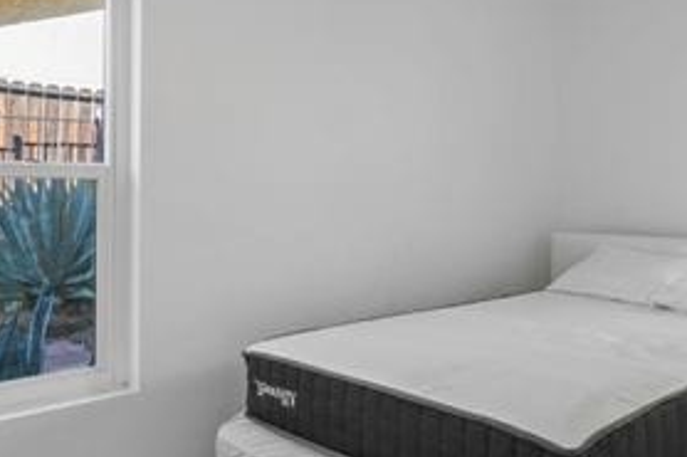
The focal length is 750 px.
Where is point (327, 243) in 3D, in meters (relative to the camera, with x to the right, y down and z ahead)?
(-0.04, 0.06, 3.22)

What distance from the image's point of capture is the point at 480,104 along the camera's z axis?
379 cm

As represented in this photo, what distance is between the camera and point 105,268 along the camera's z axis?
9.35ft

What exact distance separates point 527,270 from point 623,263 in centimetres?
77

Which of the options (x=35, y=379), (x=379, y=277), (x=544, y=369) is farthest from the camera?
(x=379, y=277)

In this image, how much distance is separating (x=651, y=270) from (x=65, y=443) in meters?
2.34

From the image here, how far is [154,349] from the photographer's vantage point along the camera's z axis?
111 inches

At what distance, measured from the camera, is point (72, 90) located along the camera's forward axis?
9.09 feet

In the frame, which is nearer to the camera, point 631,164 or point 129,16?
point 129,16

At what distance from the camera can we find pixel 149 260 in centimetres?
279

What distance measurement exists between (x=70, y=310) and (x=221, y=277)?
0.48 metres

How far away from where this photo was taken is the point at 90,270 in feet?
9.36

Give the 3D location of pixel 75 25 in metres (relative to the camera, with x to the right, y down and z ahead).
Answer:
(-0.87, -0.70, 2.77)

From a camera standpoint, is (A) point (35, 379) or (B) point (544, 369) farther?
(A) point (35, 379)

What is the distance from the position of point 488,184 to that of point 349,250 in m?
0.95

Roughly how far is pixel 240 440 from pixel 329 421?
0.41 m

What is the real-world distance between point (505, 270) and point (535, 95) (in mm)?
1001

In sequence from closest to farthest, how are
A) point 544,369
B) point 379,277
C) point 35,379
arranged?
point 544,369 < point 35,379 < point 379,277

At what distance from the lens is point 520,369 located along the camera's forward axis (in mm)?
2055

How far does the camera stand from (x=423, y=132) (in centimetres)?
355

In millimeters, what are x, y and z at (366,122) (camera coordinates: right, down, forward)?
(119, -469, 3331)

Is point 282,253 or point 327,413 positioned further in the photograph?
point 282,253

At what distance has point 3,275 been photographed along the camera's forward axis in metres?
2.71
